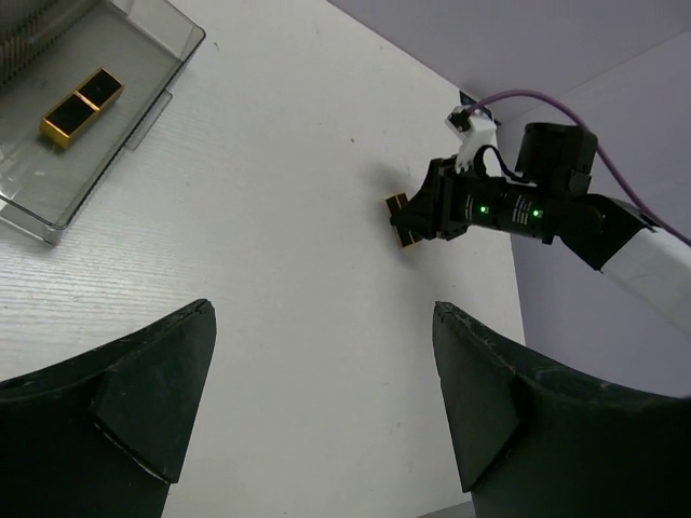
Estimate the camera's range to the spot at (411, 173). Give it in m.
around 0.649 m
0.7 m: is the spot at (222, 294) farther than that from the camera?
nope
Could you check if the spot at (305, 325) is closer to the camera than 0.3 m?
nope
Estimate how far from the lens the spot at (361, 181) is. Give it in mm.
around 573 mm
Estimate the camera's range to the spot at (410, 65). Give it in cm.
around 71.5 cm
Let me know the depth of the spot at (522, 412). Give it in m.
around 0.075 m
